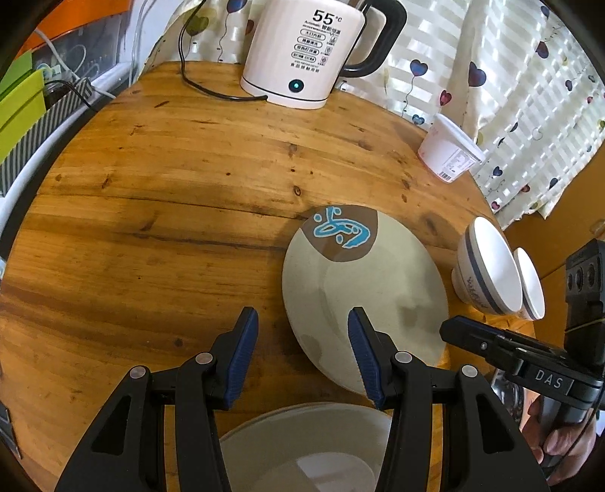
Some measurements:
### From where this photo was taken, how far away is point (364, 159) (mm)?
274 millimetres

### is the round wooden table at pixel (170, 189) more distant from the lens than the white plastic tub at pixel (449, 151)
no

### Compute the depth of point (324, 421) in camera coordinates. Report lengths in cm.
9.3 centimetres

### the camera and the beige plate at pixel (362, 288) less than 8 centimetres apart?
no

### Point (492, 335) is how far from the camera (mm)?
113 millimetres

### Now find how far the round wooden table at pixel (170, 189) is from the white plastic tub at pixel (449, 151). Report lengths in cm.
39.0 centimetres

